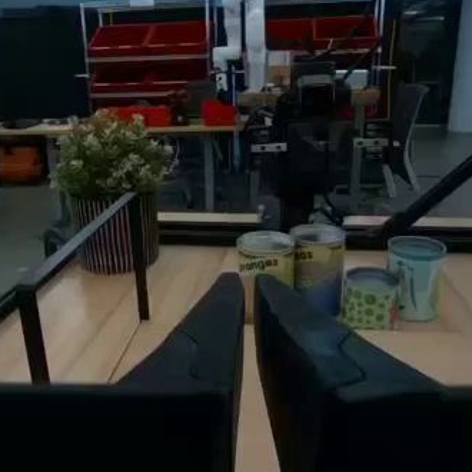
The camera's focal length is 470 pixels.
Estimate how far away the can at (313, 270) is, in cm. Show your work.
Real size ~ 5.7 cm
Edges: (296, 270), (342, 270)
Apparent size = 342 - 296 = 46 px
Distance from the camera = focal length * real size / apparent size = 470 * 5.7 / 46 = 58.2 cm
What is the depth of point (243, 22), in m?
2.59
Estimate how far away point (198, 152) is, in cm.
350.7
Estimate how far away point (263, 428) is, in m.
0.33
